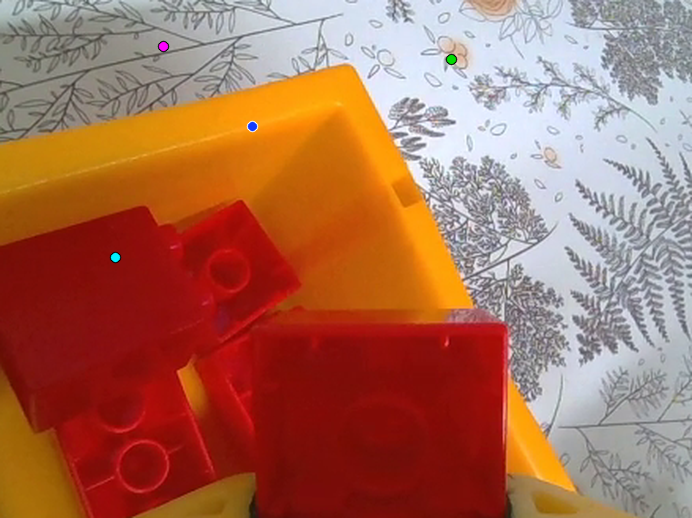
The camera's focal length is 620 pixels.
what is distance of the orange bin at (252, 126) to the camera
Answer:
About 5.3 inches.
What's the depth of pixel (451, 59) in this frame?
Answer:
About 11.1 inches.
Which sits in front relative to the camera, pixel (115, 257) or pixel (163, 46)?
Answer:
Pixel (115, 257).
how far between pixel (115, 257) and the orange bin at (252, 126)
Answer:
About 1.6 inches.
